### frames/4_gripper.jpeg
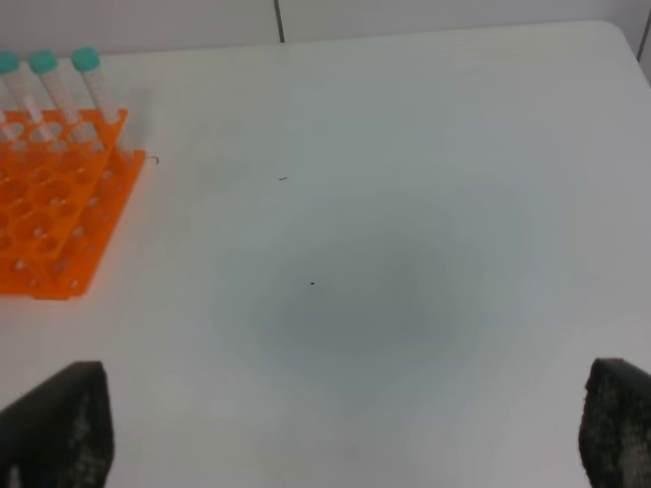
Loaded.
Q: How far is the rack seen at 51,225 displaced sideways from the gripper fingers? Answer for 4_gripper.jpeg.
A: Left by 0.216 m.
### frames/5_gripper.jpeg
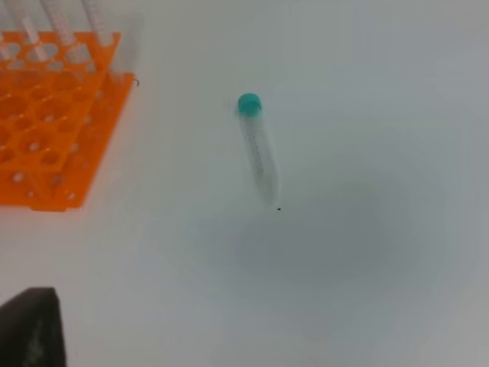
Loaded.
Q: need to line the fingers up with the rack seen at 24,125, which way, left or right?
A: Left.
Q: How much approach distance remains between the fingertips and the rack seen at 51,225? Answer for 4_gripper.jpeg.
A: 0.356 m.
